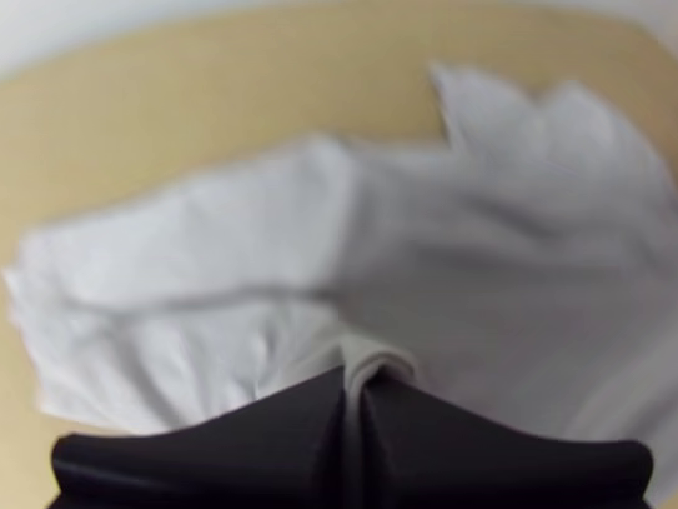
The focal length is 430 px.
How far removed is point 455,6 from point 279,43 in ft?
0.849

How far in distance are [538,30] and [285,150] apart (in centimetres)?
43.1

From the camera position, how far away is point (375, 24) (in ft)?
1.415

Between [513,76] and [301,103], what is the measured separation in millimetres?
243

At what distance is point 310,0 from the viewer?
451 millimetres

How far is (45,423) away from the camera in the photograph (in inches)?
7.98

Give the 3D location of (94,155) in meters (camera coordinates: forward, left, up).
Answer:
(0.301, 0.197, 0.080)

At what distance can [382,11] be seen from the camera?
1.474 ft

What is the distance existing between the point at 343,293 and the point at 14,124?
349mm

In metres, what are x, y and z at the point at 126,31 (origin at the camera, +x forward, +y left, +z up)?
(0.390, 0.236, 0.247)

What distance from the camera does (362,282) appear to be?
27.0cm

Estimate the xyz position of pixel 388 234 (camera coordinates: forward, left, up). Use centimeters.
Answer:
(28.8, -3.3, 1.3)

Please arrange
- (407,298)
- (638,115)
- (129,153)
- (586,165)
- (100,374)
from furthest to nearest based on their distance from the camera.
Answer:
(638,115) → (586,165) → (129,153) → (407,298) → (100,374)

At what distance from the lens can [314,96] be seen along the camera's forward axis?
0.356 meters

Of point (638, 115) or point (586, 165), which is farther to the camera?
point (638, 115)

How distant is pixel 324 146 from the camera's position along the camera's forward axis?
12.51 inches

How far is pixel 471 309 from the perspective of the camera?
26.9 cm

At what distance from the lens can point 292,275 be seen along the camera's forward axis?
0.266 m

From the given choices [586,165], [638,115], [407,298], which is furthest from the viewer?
[638,115]

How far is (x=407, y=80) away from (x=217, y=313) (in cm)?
27.8

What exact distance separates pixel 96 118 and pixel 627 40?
2.625ft

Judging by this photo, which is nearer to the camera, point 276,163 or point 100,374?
point 100,374

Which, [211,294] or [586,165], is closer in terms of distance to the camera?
[211,294]
